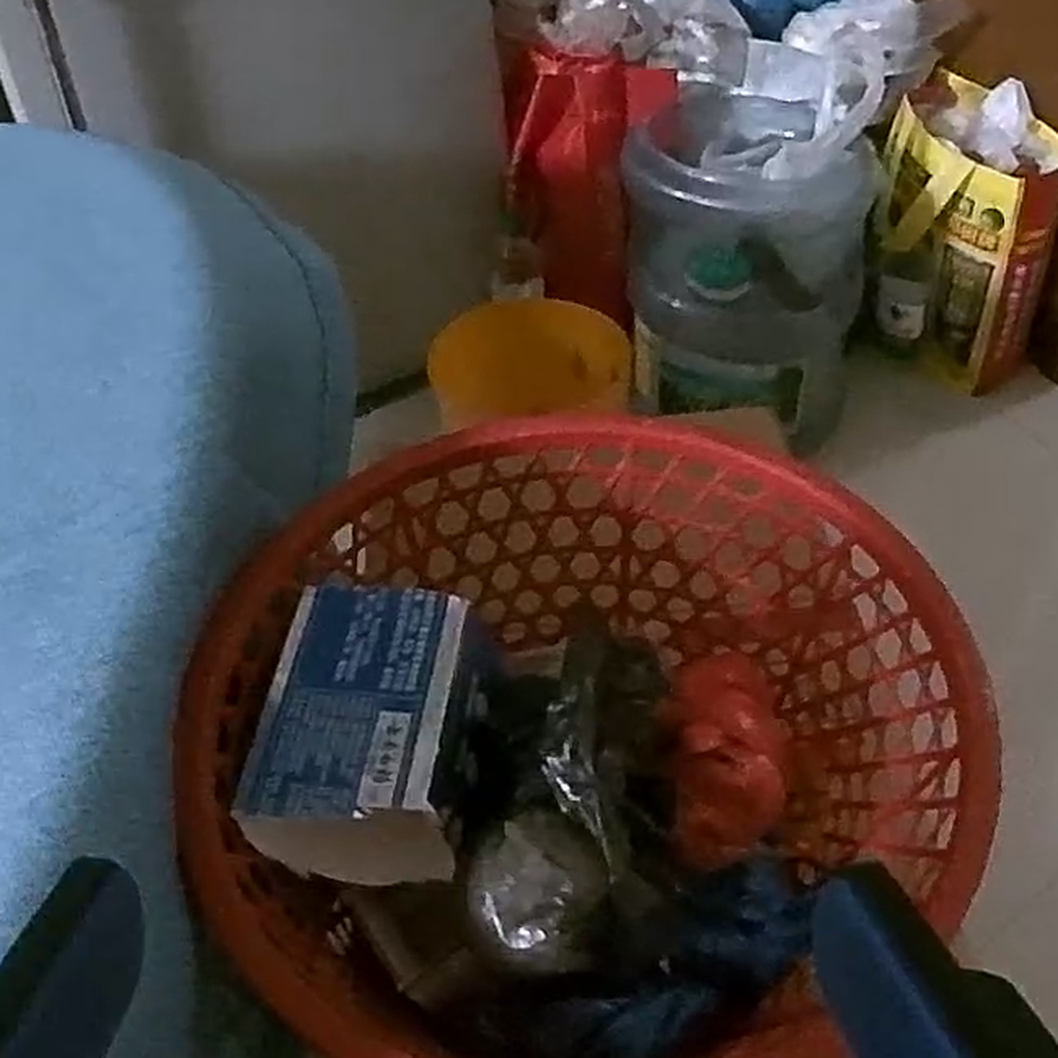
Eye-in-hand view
Suppose the robot wants the blue toothpaste box seen at 356,765 to leave its view as fast as possible. Should it rotate the camera left or right?
[A] left
[B] right
B
After a pan to centre the red basket seen at 700,543 that goes twice as far as needed, on which side of centre does the red basket seen at 700,543 end up, right or left?
[A] right
[B] left
B
